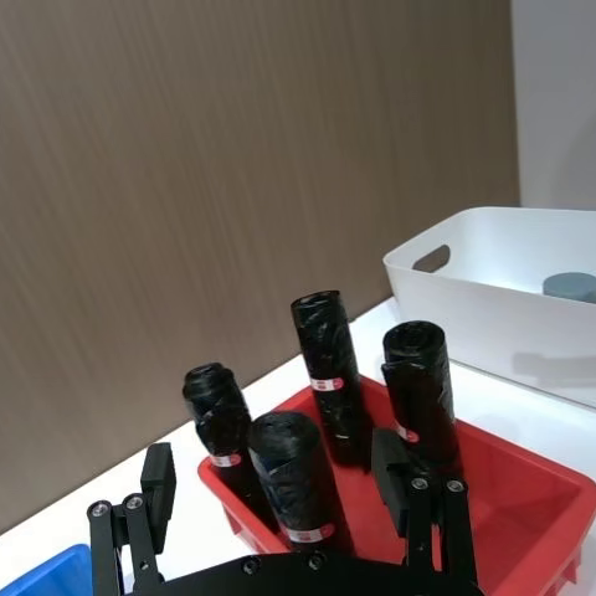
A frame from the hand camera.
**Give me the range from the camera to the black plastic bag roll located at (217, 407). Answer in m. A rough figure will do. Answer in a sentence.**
Relative to the camera, the black plastic bag roll located at (217, 407) sits at a depth of 0.36 meters.

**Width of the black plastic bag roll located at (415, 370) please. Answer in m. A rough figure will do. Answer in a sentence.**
The black plastic bag roll located at (415, 370) measures 0.04 meters across.

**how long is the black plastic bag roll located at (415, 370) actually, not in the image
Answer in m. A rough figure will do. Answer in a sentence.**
The object referred to as the black plastic bag roll located at (415, 370) is roughly 0.11 meters long.

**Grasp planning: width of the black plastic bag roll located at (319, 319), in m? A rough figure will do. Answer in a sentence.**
Edge to edge, the black plastic bag roll located at (319, 319) spans 0.04 meters.

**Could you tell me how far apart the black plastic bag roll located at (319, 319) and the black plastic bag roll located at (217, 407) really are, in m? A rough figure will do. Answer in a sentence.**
The 3D distance between the black plastic bag roll located at (319, 319) and the black plastic bag roll located at (217, 407) comes to 0.11 meters.

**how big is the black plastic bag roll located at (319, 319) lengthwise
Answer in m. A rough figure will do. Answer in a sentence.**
The overall length of the black plastic bag roll located at (319, 319) works out to 0.16 meters.

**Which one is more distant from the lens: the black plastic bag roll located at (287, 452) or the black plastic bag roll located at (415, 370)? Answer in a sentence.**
Out of the black plastic bag roll located at (287, 452) and the black plastic bag roll located at (415, 370), the one further from the camera is the black plastic bag roll located at (415, 370).

